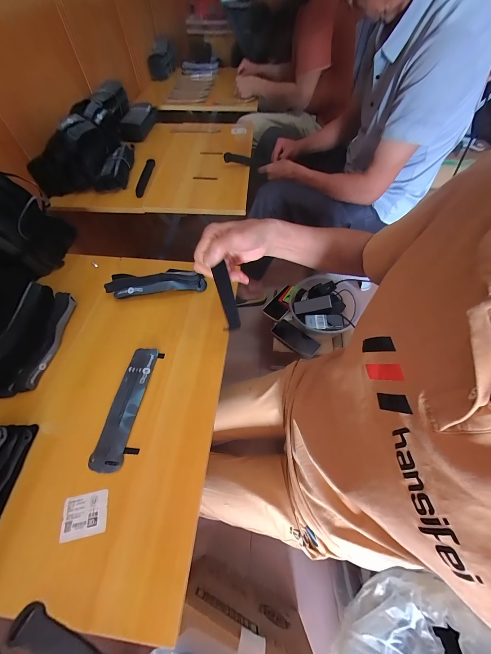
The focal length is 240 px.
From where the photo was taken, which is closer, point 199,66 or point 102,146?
point 102,146

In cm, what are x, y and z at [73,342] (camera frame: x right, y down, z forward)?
(-33.5, 2.9, 47.3)

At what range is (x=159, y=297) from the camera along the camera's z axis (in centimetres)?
53.5

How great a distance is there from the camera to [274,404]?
1.589 feet

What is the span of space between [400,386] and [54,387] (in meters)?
0.525

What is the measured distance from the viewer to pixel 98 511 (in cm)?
33.4

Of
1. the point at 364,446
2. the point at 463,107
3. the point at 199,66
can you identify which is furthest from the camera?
the point at 199,66

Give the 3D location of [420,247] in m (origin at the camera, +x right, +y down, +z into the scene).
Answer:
(0.159, -0.072, 0.221)

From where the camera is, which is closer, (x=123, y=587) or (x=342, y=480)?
(x=342, y=480)

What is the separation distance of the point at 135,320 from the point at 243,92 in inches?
47.49

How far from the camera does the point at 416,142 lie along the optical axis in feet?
2.032

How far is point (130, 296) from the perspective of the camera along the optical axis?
1.697 feet

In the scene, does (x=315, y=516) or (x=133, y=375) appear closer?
(x=315, y=516)

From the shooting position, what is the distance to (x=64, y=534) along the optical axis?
0.322 metres

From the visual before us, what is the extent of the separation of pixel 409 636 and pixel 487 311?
0.569m

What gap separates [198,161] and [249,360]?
752mm

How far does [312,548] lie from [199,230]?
1126 mm

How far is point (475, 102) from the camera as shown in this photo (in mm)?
592

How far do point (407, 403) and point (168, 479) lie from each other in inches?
13.16

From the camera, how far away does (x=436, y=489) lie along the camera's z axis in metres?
0.173

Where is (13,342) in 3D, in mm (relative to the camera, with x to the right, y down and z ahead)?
(-399, 26, 417)

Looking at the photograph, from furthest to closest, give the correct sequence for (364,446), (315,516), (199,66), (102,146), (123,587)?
(199,66) → (102,146) → (315,516) → (123,587) → (364,446)

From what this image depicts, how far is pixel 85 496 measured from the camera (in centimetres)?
34.4
